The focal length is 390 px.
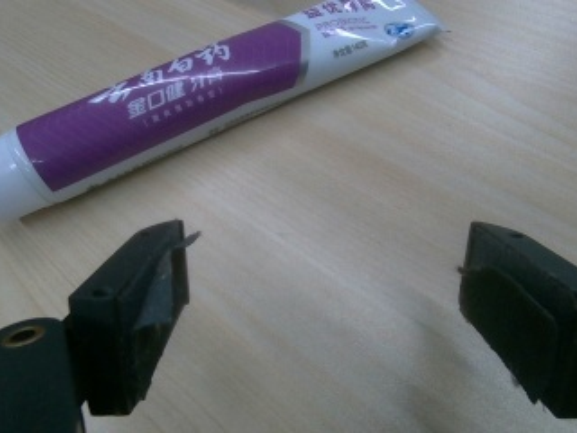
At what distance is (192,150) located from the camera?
0.527ft

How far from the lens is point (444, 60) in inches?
6.84

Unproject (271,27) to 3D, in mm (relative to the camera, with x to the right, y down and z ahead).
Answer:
(-7, -76, 157)

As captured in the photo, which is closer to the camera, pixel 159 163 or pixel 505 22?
pixel 159 163

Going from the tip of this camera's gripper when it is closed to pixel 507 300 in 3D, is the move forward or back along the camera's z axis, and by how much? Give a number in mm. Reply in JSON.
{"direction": "back", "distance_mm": 35}

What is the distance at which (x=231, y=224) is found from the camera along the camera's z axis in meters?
0.142

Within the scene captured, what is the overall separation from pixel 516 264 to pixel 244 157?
0.107 meters

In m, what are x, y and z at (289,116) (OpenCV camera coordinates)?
(0.000, -0.042, 0.165)

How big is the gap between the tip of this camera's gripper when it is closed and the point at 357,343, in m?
0.034

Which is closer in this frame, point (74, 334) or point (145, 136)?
point (74, 334)

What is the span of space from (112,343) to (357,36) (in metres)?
0.149

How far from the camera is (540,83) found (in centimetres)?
16.2

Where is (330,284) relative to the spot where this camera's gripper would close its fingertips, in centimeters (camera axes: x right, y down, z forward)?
(0.5, 1.6, 1.5)

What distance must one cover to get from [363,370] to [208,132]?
103 mm

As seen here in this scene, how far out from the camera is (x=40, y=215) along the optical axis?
152mm

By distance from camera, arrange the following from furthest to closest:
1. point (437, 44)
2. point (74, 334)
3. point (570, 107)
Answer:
point (437, 44) → point (570, 107) → point (74, 334)

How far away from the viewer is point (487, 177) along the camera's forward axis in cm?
14.2

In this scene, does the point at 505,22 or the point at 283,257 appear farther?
the point at 505,22

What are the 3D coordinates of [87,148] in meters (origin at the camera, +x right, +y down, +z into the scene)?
(-0.069, -0.023, 0.134)

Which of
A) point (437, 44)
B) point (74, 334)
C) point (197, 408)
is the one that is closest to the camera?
point (74, 334)

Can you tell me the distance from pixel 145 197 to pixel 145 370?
0.309ft

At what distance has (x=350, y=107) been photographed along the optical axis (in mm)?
165

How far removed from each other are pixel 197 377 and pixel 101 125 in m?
0.090

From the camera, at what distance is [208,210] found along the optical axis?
5.75 inches

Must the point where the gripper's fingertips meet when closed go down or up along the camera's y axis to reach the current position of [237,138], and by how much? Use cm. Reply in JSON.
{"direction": "up", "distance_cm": 3.9}

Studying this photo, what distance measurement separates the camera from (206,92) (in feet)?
0.471

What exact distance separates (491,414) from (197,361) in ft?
0.277
